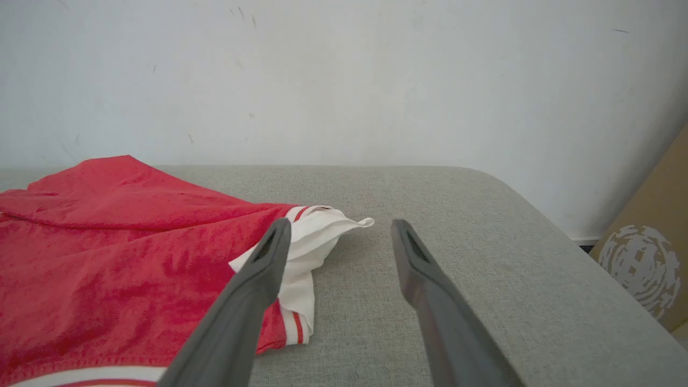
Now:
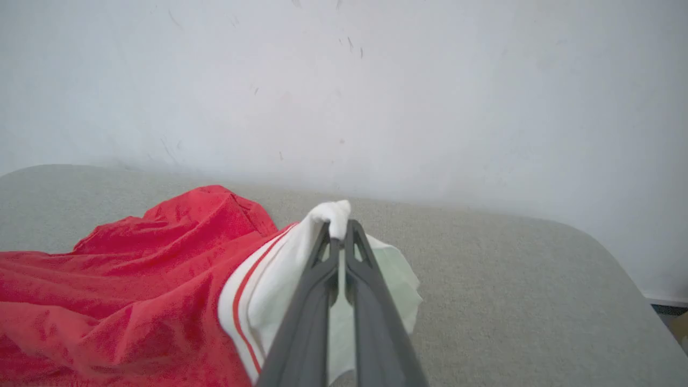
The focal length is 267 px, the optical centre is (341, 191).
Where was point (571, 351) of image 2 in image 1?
[461, 241]
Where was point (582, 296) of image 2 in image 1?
[472, 206]
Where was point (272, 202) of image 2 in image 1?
[175, 168]
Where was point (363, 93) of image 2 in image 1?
[262, 62]
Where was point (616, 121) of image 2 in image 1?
[482, 70]
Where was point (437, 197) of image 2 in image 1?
[352, 163]
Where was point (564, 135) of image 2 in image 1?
[444, 87]
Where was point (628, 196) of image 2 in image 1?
[510, 140]
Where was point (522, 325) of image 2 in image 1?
[416, 227]
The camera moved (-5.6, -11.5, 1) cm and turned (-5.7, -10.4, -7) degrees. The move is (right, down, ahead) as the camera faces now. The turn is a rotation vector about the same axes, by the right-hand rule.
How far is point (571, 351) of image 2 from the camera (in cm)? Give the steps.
In image 1: (461, 241)
Lens distortion: too large to triangulate
Estimated depth: about 25.5 cm
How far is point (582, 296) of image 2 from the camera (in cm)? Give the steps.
In image 1: (472, 206)
Lens distortion: too large to triangulate
Estimated depth: about 31.0 cm
